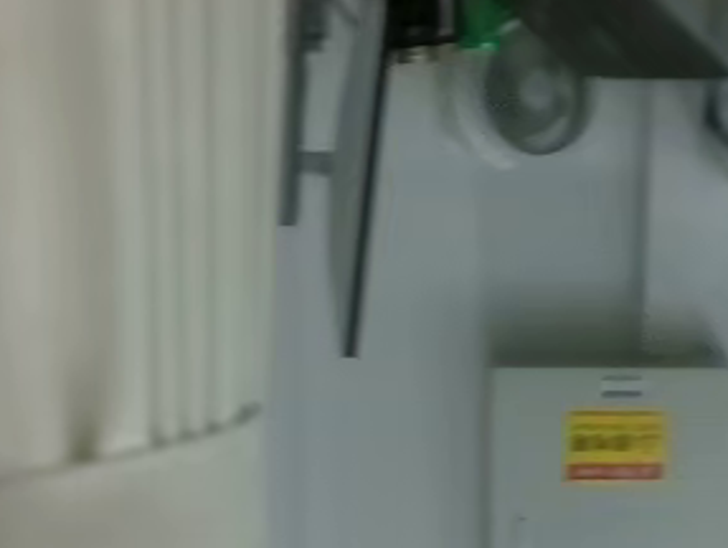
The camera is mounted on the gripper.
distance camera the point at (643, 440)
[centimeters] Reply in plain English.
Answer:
The camera is separated from the point at (643, 440) by 305 cm.
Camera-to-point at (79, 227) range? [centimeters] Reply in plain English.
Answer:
Along the camera's viewing axis, the point at (79, 227) is 73 cm out.
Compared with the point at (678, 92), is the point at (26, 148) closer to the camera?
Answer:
yes
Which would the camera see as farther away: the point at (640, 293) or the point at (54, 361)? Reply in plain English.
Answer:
Of the point at (640, 293) and the point at (54, 361), the more remote from the camera is the point at (640, 293).
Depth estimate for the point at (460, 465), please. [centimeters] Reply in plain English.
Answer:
The point at (460, 465) has a depth from the camera of 312 cm.
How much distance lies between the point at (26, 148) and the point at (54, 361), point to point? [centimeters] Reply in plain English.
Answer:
The distance separating the point at (26, 148) and the point at (54, 361) is roughly 10 cm.
